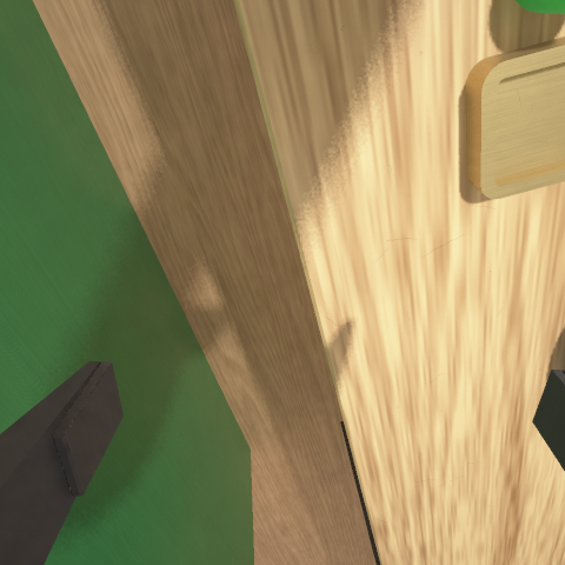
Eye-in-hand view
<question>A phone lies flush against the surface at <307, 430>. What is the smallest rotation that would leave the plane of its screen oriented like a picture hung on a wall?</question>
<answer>90 degrees</answer>
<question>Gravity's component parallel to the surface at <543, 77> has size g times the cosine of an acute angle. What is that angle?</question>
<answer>90 degrees</answer>
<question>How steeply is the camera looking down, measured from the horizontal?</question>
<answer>57 degrees</answer>
